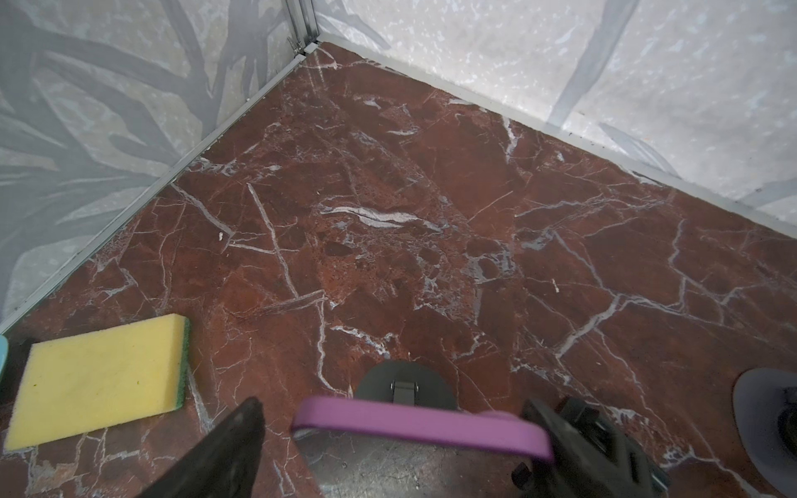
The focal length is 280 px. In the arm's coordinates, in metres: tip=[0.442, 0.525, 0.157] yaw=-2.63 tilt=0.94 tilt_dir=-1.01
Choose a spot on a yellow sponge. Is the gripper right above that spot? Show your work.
Yellow sponge: pixel (106, 377)
Where the gripper would land: (384, 411)
Gap right in the image ≈ -0.222 m
Gap up in the image ≈ 0.021 m
Image right, in the arm's axes = (cos(yaw), sin(yaw)) = (cos(-2.63), sin(-2.63)) = (-0.872, -0.490)
Image up, in the arm's axes = (-sin(yaw), cos(yaw)) = (0.490, -0.872)
Move = gap right × image right + gap up × image up = -0.222 × (-0.872, -0.490) + 0.021 × (0.490, -0.872) = (0.204, 0.090) m
Target = tip + move = (0.442, 0.525) + (0.204, 0.090) = (0.646, 0.615) m
Distance to move = √(0.204² + 0.090²) = 0.223 m
Lined up (within 0.02 m)? 0.223 ≥ 0.02, so no
